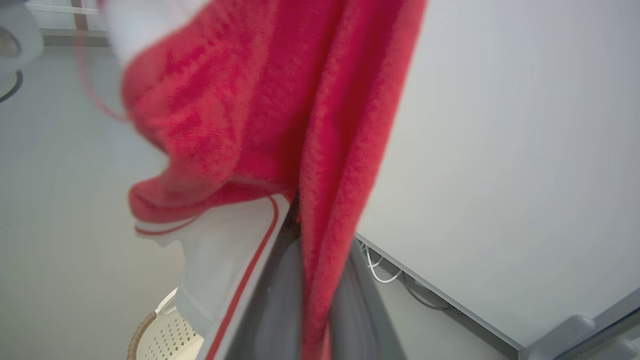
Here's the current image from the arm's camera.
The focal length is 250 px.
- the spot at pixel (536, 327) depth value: 51 cm.
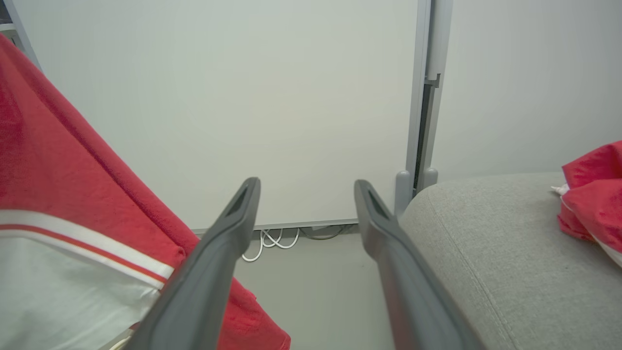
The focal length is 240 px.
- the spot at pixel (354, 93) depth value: 59 cm.
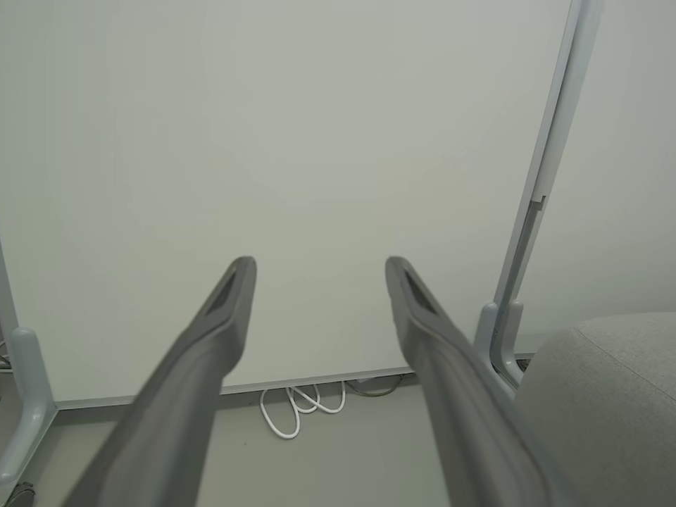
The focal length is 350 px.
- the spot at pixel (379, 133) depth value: 60 cm.
